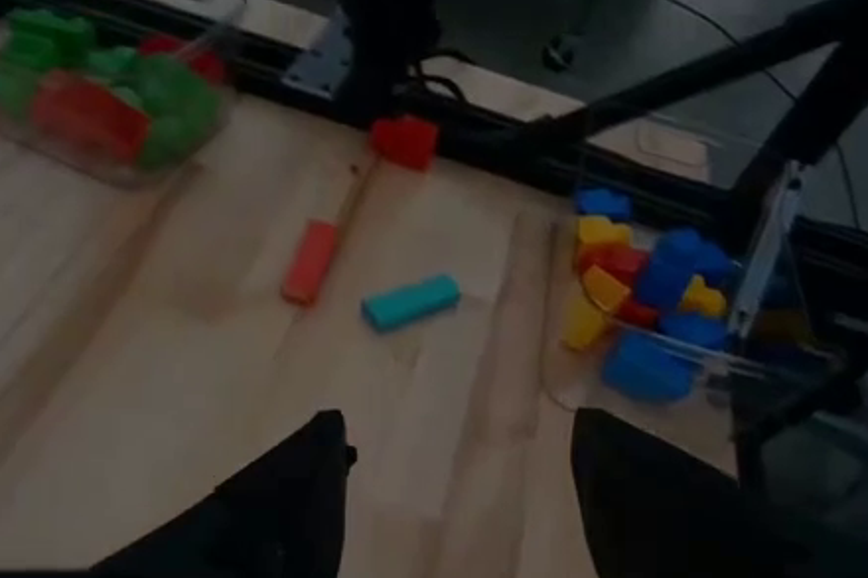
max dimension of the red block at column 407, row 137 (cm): 6.2
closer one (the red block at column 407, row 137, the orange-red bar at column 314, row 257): orange-red bar
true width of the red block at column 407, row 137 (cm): 4.4
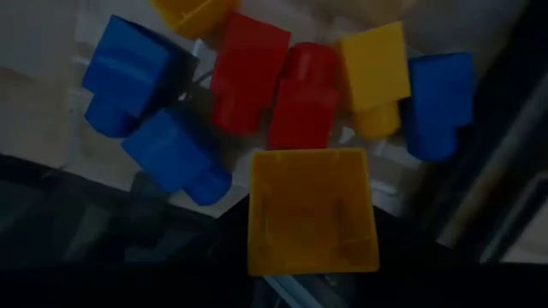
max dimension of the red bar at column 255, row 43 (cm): 5.6
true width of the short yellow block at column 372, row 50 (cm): 3.3
